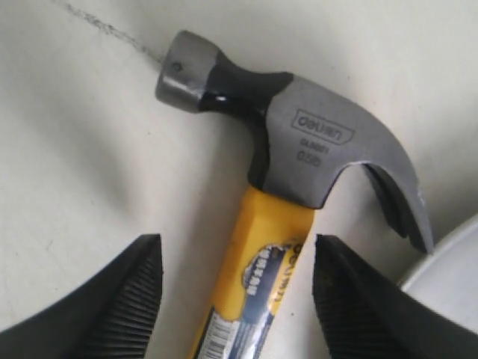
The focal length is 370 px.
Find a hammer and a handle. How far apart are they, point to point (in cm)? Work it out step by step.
Hammer: at (311, 132), depth ≈ 11.4 cm
Handle: at (272, 226), depth ≈ 12.1 cm
Difference in the image plane ≈ 3.2 cm
Depth difference = 12.1 − 11.4 = 0.7 cm
Distance = √(difference in the image plane² + depth difference²) = √(3.2² + 0.7²) = 3.3 cm
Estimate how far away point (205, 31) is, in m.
0.12
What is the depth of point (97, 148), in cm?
12.4
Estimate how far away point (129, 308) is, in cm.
8.8
